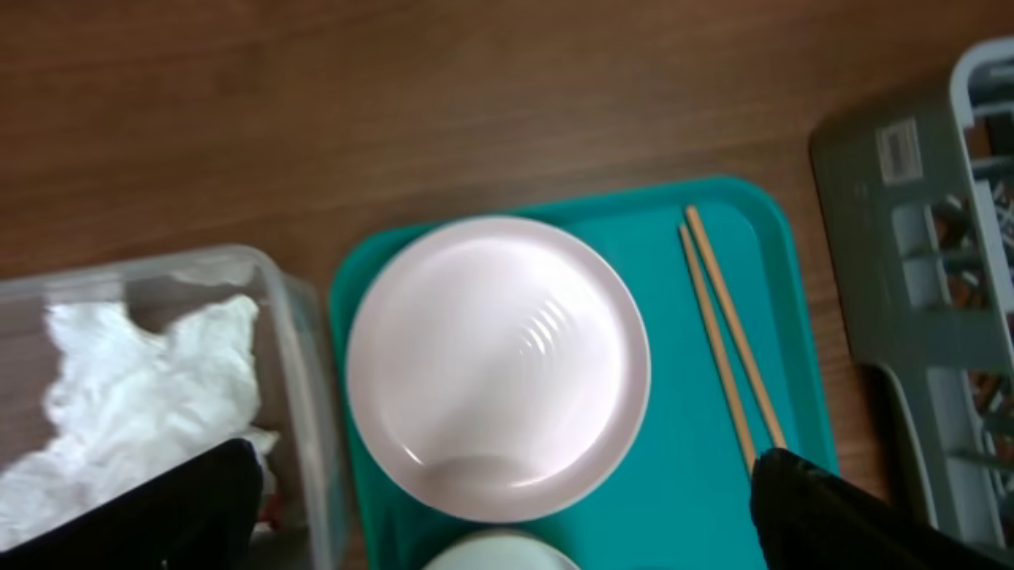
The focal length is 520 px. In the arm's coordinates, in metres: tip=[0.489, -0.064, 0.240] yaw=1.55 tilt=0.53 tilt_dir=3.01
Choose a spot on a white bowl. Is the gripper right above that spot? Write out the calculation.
White bowl: pixel (501, 363)
Going straight down, the gripper lands at: (483, 364)
Gap right in the picture ≈ 0.012 m
Gap up in the picture ≈ 0.001 m
Picture right, in the arm's axes = (cos(yaw), sin(yaw)) = (cos(1.55), sin(1.55)) = (0.021, 1.000)
Picture up, in the arm's axes = (-sin(yaw), cos(yaw)) = (-1.000, 0.021)
Move = gap right * picture right + gap up * picture up = 0.012 * (0.021, 1.000) + 0.001 * (-1.000, 0.021) = (-0.001, 0.012) m
Target = tip + move = (0.489, -0.064) + (-0.001, 0.012) = (0.488, -0.052) m
Length of the move = sqrt((-0.001)^2 + 0.012^2) = 0.012 m
Lined up (within 0.02 m)? 0.012 < 0.02, so yes
